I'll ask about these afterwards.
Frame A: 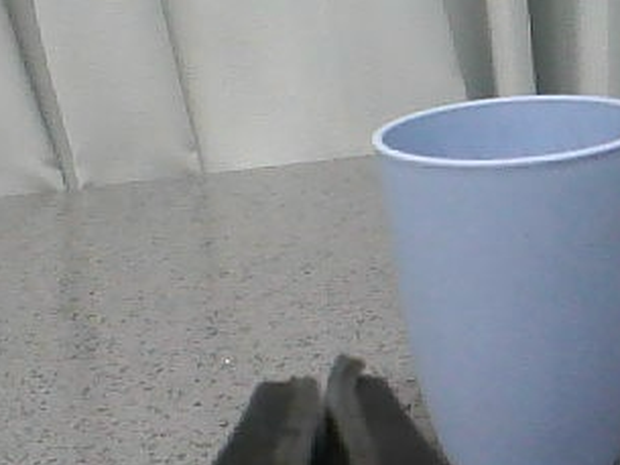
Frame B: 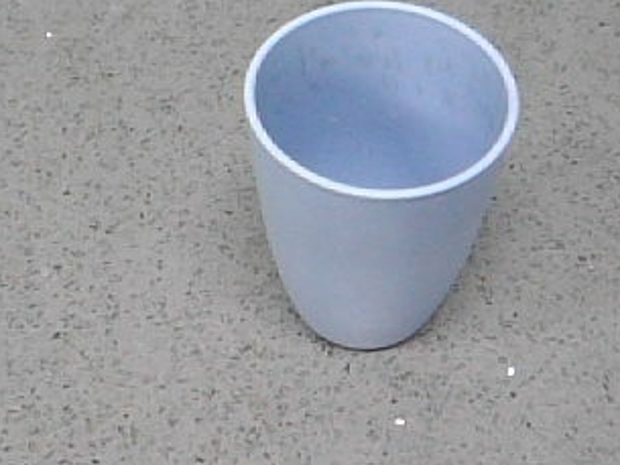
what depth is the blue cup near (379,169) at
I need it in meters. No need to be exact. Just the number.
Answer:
0.36
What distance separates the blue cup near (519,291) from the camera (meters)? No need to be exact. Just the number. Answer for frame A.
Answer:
0.26
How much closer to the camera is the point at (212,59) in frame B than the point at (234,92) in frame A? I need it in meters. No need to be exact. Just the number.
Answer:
0.23
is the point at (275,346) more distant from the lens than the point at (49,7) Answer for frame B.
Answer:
Nope.
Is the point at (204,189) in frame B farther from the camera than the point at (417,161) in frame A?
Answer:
Yep.
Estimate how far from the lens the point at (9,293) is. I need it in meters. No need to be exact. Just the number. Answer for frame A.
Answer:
0.51
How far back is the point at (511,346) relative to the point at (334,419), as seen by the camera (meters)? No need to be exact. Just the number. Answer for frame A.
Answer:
0.16
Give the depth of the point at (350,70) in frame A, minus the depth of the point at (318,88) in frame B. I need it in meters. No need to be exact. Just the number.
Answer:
0.34
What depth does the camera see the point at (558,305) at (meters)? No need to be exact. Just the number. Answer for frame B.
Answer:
0.36
